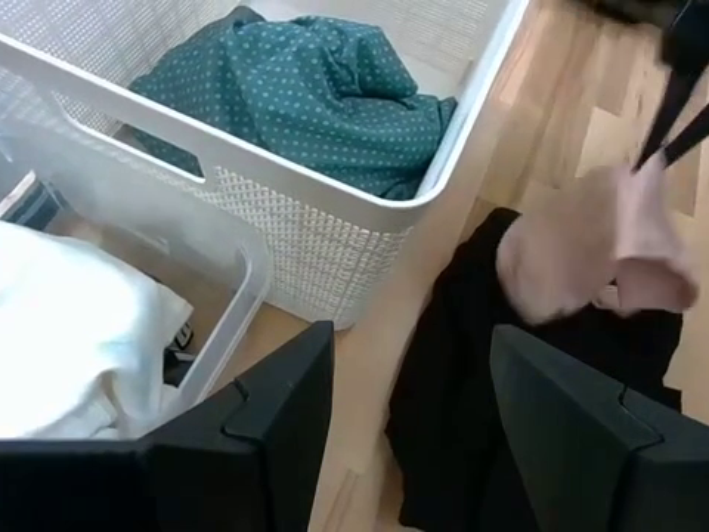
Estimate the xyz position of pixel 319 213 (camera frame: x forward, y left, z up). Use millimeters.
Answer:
(215, 15, 23)

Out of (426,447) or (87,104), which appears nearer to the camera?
(87,104)

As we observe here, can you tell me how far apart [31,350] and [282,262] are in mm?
131

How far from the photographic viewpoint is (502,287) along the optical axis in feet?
1.24

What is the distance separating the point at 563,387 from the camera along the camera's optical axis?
0.240 ft

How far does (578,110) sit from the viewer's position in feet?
1.78

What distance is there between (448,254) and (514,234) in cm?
7.6

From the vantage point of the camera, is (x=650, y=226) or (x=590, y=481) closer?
(x=590, y=481)

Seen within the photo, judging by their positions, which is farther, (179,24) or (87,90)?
(179,24)

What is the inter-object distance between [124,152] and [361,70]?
199mm

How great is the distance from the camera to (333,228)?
0.22m

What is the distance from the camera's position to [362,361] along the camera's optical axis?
0.38 metres

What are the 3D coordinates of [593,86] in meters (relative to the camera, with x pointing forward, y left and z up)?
(0.565, -0.289, 0.217)

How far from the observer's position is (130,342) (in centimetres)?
23.6

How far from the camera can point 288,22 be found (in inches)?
13.95

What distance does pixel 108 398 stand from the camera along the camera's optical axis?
232 millimetres

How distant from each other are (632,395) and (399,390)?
0.30m

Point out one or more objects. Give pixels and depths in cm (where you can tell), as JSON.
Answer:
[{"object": "clear bin", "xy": [216, 243]}, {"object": "white cloth", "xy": [24, 333], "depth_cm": 22.0}, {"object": "teal cloth", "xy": [318, 96], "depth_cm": 34.9}]
